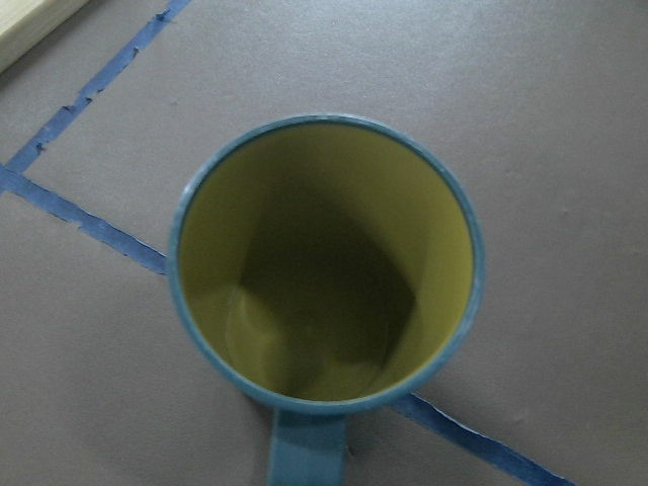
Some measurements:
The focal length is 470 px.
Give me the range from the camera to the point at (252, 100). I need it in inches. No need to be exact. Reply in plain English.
The estimated depth of the point at (252, 100) from the camera is 10 inches.
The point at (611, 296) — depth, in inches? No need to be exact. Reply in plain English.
In this image, the depth of the point at (611, 296) is roughly 9 inches.
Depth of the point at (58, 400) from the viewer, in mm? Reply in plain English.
The z-distance from the camera to the point at (58, 400) is 189 millimetres.
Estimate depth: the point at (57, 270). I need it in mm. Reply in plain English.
The z-distance from the camera to the point at (57, 270) is 210 millimetres.
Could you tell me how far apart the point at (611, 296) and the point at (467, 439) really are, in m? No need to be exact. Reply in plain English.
Measured point to point, the point at (611, 296) and the point at (467, 439) are 0.10 metres apart.
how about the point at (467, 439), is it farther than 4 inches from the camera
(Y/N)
Y
